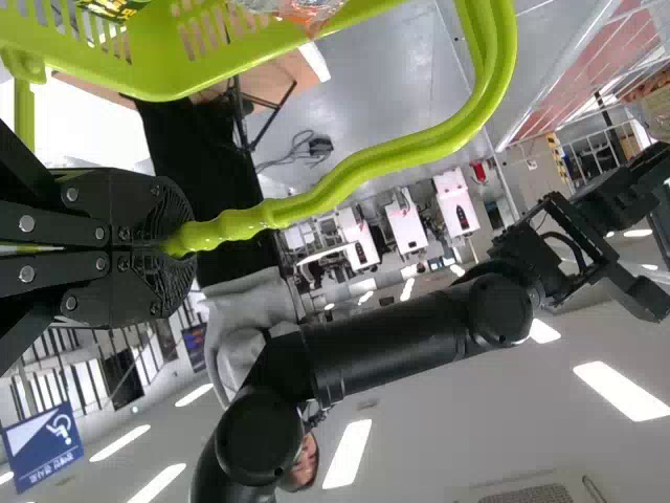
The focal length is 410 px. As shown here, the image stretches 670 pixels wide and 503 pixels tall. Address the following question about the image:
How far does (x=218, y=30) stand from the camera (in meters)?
0.407

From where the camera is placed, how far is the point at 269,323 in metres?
1.483

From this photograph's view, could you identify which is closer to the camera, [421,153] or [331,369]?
[421,153]

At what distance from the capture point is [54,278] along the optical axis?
144 millimetres

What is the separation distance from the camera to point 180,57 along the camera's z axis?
417mm

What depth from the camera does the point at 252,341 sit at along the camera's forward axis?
1423mm

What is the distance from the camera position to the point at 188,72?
41.9 centimetres

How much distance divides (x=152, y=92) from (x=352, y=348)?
32.3cm

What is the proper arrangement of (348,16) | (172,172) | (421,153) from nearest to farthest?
(421,153) → (348,16) → (172,172)

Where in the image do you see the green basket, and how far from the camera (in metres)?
(156, 62), 0.411 metres

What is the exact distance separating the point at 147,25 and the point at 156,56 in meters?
0.029

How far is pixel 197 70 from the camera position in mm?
418

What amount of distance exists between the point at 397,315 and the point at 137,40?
1.235ft

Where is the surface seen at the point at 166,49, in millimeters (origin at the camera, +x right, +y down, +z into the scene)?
(-170, -201, 414)

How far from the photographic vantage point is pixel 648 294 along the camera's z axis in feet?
1.381

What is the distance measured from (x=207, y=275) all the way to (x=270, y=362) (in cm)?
109.6

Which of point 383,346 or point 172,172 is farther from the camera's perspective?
point 172,172

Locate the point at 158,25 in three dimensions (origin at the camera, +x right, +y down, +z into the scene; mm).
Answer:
(-176, -223, 409)
